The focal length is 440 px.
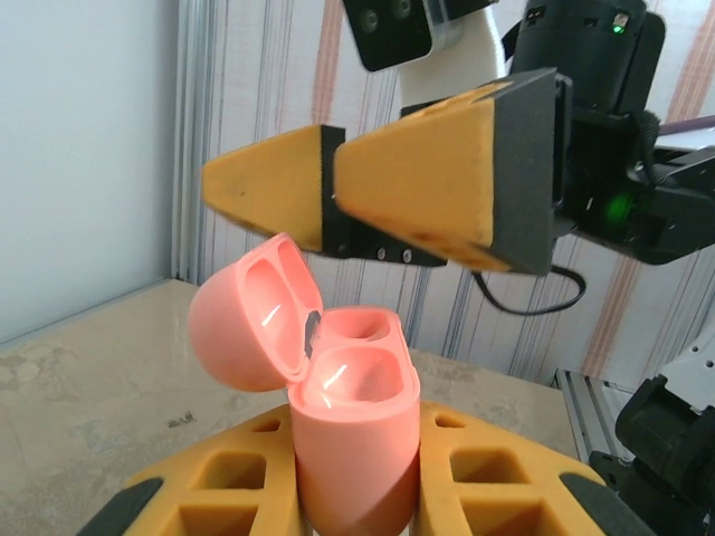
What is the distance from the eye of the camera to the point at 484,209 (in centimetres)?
10.2

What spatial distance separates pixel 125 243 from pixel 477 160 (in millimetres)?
862

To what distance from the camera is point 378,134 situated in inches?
4.01

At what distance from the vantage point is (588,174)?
0.245 meters

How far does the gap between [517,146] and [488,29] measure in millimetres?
92

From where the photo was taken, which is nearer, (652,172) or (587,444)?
(652,172)

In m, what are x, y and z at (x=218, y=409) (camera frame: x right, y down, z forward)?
(-0.157, 0.164, 0.506)

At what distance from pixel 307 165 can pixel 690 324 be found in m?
0.716

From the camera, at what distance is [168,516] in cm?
5.5

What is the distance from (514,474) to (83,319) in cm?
72.4

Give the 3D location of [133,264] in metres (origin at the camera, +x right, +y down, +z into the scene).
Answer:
(-0.435, -0.007, 0.860)

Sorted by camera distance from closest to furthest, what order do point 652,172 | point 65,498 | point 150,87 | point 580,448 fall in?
point 652,172, point 65,498, point 580,448, point 150,87

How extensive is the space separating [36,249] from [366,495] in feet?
2.534

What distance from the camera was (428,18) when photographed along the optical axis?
0.166 metres

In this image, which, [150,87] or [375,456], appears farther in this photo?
[150,87]

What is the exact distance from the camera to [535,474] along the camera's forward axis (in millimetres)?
63

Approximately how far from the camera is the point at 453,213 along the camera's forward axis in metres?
0.102

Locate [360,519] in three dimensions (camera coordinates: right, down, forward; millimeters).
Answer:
(1, 39, 68)

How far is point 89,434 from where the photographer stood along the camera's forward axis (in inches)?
17.29

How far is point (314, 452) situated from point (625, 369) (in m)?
0.785

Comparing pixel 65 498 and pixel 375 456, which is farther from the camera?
pixel 65 498

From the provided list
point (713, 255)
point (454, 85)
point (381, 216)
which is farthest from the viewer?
point (713, 255)

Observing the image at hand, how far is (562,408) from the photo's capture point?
0.619 m
